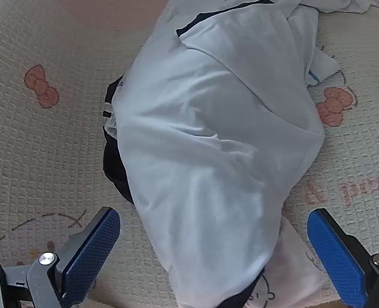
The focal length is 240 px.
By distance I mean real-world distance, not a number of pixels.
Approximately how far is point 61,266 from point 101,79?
0.841 ft

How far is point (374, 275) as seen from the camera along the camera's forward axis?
0.055 metres

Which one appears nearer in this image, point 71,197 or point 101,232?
point 101,232

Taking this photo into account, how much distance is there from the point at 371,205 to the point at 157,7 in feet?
1.344

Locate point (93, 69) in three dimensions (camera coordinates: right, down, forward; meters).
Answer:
(-0.127, -0.107, 0.275)

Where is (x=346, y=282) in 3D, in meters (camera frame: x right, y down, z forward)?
(0.059, 0.052, 0.066)

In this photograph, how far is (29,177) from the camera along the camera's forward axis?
0.187 m

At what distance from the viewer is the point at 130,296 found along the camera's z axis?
0.177 meters

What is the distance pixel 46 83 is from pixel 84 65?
0.214ft

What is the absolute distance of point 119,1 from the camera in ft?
1.088

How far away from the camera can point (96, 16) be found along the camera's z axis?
11.75 inches

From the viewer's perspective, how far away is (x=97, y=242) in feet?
0.309

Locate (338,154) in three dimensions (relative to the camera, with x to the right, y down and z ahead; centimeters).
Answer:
(14.6, 0.3, 19.9)

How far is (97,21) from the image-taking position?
297 mm

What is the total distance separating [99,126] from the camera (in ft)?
0.851

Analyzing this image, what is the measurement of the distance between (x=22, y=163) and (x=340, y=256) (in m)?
0.247

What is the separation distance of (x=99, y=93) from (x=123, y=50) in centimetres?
7.9

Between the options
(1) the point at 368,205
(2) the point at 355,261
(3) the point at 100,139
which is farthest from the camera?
(3) the point at 100,139

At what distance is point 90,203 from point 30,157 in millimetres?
78

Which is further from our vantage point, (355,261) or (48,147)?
(48,147)

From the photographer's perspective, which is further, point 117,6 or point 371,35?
point 117,6

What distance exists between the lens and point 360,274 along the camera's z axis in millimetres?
58

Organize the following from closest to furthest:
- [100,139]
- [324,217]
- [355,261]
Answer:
[355,261], [324,217], [100,139]
